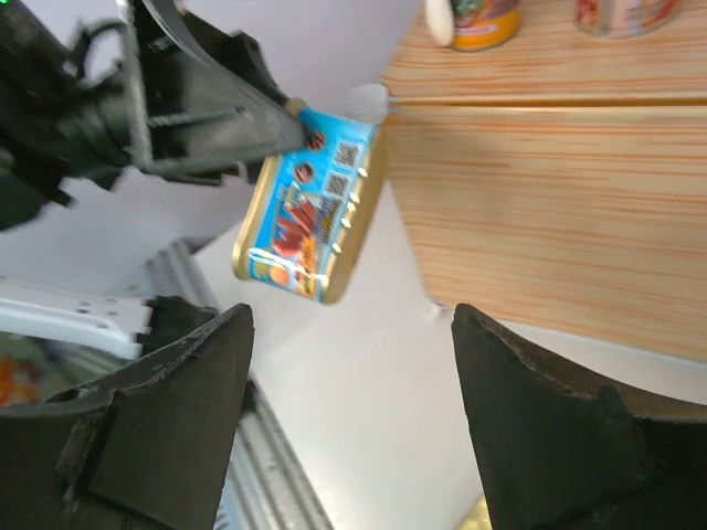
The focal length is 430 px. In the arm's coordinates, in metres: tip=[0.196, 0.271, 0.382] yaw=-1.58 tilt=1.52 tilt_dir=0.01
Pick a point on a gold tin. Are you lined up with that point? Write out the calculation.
Gold tin: at (333, 278)
Spot straight below the gripper: (476, 481)
Gap right in the picture ≈ -0.024 m
Gap up in the picture ≈ 0.044 m
Picture right, in the arm's axes = (cos(yaw), sin(yaw)) = (cos(-1.58), sin(-1.58)) = (-0.009, -1.000)
Picture up, in the arm's axes = (-sin(yaw), cos(yaw)) = (1.000, -0.009)
Move = gap right × picture right + gap up × picture up = -0.024 × (-0.009, -1.000) + 0.044 × (1.000, -0.009) = (0.044, 0.024) m
Target = tip + move = (0.196, 0.271) + (0.044, 0.024) = (0.240, 0.295) m
Distance to move = √(0.044² + 0.024²) = 0.050 m
Lined up (within 0.02 m)? 0.050 ≥ 0.02, so no
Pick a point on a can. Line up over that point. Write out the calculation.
Can: at (298, 245)
Spot straight below the gripper: (476, 481)
Gap right in the picture ≈ -0.037 m
Gap up in the picture ≈ 0.057 m
Picture right, in the arm's axes = (cos(yaw), sin(yaw)) = (cos(-1.58), sin(-1.58)) = (-0.009, -1.000)
Picture up, in the arm's axes = (-sin(yaw), cos(yaw)) = (1.000, -0.009)
Move = gap right × picture right + gap up × picture up = -0.037 × (-0.009, -1.000) + 0.057 × (1.000, -0.009) = (0.057, 0.036) m
Target = tip + move = (0.196, 0.271) + (0.057, 0.036) = (0.253, 0.307) m
Distance to move = √(0.057² + 0.036²) = 0.067 m
Already lined up (within 0.02 m)? 0.067 ≥ 0.02, so no
